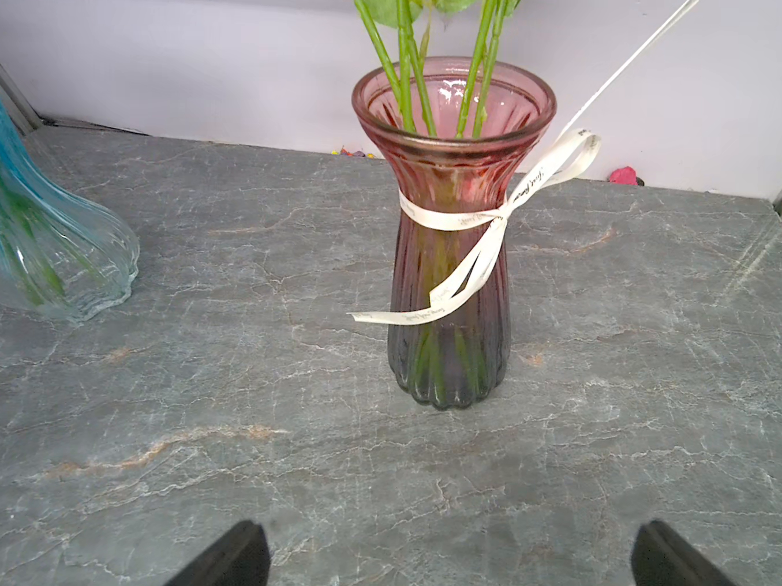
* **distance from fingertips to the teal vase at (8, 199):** 43.3cm.
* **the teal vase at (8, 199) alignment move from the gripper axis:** Left 35.1cm, then up 3.4cm.
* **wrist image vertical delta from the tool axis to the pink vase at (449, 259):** Up 2.1cm.
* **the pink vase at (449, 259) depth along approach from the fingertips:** 15.1cm.
